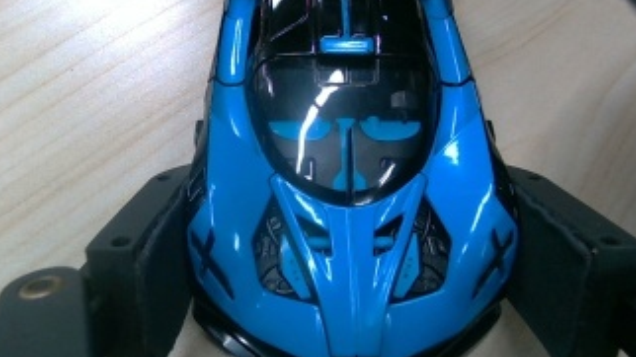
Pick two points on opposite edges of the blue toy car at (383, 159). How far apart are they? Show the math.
Physical size ≈ 5.9 cm
Opposite edges: (196, 159), (498, 159)
Size in pixels = 498 − 196 = 302 px
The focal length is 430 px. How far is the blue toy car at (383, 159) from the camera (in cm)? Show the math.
Distance from the camera = focal length × physical size / size in pixels = 430 × 5.9 / 302 = 8.4 cm
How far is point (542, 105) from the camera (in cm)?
13.0
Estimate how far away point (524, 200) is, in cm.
7.9
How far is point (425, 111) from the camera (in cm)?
8.6
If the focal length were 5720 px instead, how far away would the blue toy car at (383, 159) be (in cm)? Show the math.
Distance from the camera = focal length × physical size / size in pixels = 5720 × 5.9 / 302 = 111.7 cm
